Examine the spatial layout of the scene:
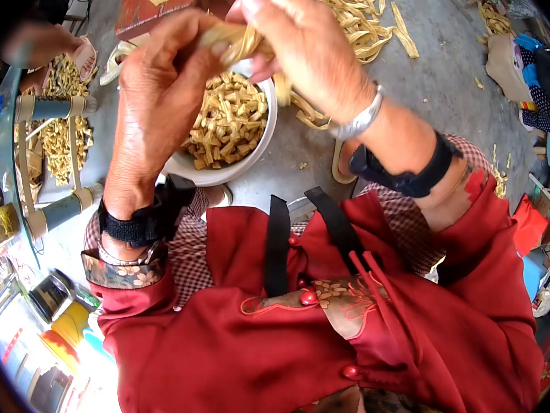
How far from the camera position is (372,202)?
271mm

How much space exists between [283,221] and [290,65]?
0.224m

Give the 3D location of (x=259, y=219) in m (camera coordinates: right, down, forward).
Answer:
(-0.022, 0.019, 0.310)

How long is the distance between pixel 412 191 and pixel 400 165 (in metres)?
0.032

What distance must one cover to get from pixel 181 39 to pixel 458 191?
9.08 inches

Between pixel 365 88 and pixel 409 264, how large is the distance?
0.266 m

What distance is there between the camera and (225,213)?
12.51 inches

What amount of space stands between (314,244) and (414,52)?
720 mm

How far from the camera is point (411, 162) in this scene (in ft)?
0.426

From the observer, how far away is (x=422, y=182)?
13.8 centimetres

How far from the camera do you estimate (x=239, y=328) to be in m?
0.186

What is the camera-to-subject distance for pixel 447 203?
13.7cm

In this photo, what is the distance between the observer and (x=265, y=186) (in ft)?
2.037

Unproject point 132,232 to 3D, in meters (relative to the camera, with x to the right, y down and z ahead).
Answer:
(-0.112, 0.020, 0.138)

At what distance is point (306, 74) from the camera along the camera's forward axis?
109mm

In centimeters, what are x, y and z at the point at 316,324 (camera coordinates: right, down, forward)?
(3.5, 10.2, 16.0)

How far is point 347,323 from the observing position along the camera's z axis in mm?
128
